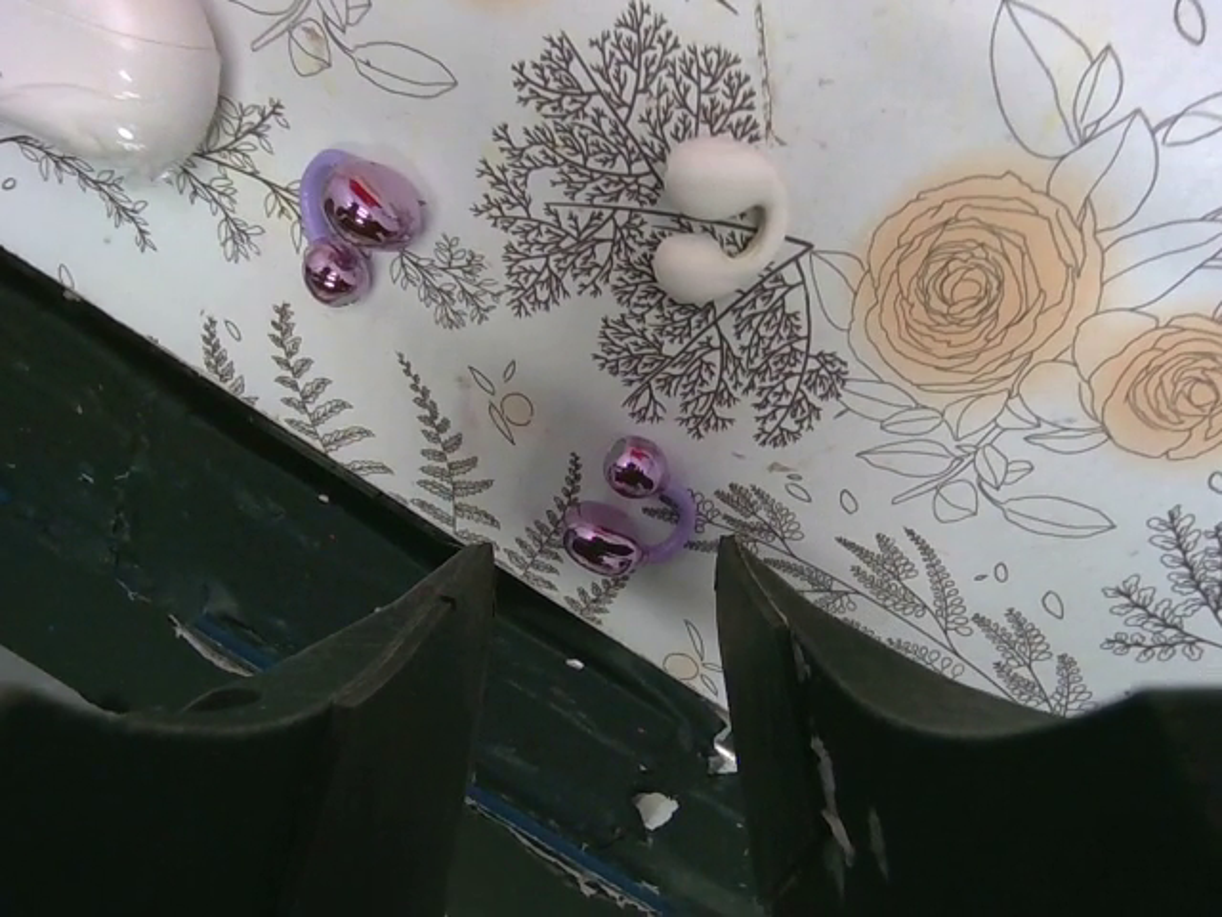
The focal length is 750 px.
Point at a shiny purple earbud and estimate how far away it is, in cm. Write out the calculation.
Location: (358, 205)
Endpoints: (360, 159), (360, 297)
Size in the image = 297 − 159 = 138 px
Physical size ≈ 2.6 cm
Distance = focal length × physical size / size in the image = 750 × 2.6 / 138 = 14.1 cm
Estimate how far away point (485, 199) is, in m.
0.144
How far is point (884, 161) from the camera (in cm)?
12.7
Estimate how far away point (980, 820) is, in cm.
4.9
